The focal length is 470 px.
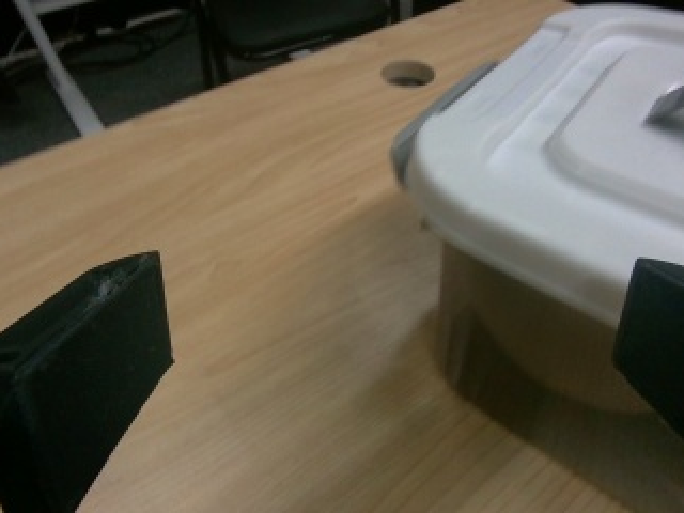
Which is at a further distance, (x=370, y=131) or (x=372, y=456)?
(x=370, y=131)

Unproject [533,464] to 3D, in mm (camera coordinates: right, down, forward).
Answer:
(88, 95, 210)

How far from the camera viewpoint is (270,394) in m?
0.235

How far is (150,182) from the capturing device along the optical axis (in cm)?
34.1

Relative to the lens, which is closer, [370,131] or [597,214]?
[597,214]

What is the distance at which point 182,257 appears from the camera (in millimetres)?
294

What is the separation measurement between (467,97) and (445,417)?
0.484 ft

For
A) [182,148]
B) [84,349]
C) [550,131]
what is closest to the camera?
[84,349]

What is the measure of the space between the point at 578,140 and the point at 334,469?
0.556 feet

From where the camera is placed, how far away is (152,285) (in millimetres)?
86

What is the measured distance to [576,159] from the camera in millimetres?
150

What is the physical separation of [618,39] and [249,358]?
9.11 inches

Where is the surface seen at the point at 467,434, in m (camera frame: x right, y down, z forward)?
(0.060, 0.085, 0.219)

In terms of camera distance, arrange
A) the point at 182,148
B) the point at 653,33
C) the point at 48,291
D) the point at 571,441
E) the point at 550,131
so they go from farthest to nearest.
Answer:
the point at 182,148 → the point at 48,291 → the point at 571,441 → the point at 653,33 → the point at 550,131

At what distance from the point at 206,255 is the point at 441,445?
0.585ft

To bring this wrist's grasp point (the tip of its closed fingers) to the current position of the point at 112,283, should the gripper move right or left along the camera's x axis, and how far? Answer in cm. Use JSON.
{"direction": "left", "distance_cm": 4.9}

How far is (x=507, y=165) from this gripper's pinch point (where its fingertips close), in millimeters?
71

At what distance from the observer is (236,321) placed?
263 mm

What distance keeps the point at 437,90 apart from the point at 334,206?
0.556ft

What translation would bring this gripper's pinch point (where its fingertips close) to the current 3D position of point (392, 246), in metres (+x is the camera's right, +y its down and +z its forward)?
(0.021, -0.014, 0.183)

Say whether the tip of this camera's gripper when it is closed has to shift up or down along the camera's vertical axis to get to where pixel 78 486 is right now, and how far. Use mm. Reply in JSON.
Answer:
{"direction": "down", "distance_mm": 25}

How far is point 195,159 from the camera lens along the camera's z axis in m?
0.358

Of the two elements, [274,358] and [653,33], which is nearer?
[653,33]

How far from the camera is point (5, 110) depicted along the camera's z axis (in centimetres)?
152.8

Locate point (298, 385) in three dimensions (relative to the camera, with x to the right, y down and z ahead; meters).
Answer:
(-0.022, 0.066, 0.237)

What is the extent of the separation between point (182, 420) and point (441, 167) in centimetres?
17.3

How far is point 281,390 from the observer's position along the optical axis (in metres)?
0.237
